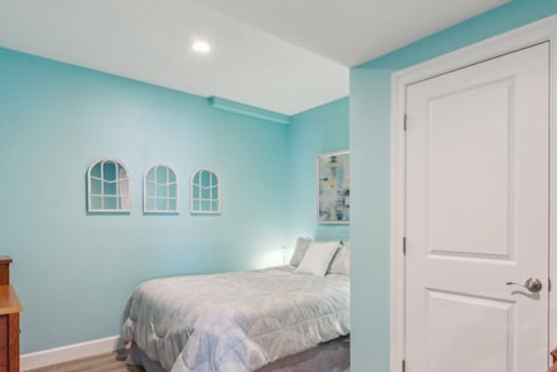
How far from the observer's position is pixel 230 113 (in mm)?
4592

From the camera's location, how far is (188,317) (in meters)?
2.43

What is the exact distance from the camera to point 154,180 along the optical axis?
396cm

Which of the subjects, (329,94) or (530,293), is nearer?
(530,293)

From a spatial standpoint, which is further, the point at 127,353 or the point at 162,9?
the point at 127,353

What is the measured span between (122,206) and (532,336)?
140 inches

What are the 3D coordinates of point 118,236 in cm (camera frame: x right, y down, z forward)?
(-156, 51, 370)

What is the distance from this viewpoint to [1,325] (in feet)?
5.83

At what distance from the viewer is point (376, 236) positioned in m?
2.35

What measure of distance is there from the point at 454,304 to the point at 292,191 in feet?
10.7

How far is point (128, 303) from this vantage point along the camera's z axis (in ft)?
11.2

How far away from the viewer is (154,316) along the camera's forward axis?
2.81 meters

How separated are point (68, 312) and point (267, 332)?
6.85 feet

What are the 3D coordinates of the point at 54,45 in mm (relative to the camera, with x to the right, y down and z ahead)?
(-1795, -1118, 3243)

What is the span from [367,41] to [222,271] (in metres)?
3.08

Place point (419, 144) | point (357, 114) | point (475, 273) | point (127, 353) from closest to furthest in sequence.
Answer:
point (475, 273)
point (419, 144)
point (357, 114)
point (127, 353)

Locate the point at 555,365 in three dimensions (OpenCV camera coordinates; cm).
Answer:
(93, 60, 107)

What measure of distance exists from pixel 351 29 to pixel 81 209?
114 inches

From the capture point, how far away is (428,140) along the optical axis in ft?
6.80

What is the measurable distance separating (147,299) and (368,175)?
208 cm

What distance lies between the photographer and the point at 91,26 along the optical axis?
2.91 meters

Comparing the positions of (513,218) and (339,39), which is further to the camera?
(339,39)

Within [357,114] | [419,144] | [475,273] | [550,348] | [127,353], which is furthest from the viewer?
[127,353]
